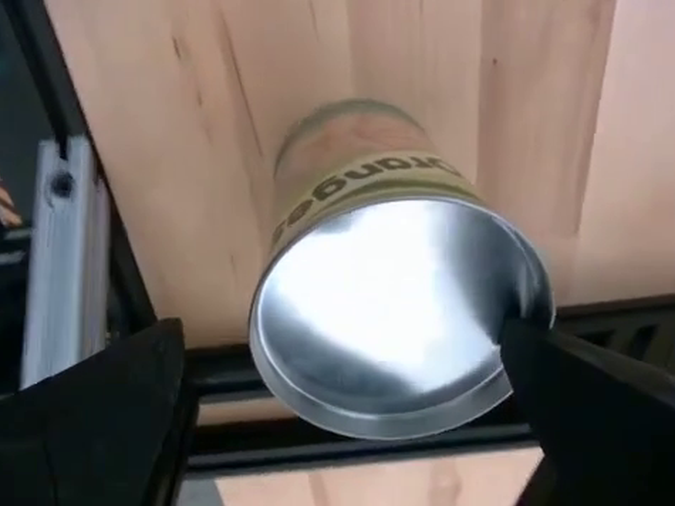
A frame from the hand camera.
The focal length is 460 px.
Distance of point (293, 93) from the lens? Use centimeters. 17.3 cm.
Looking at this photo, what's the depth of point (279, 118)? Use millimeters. 177 mm.
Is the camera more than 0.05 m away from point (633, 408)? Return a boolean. True
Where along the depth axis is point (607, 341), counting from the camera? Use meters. 0.216 m.
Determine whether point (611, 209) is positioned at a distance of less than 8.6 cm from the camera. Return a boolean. False
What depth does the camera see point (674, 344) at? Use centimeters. 20.9 cm.
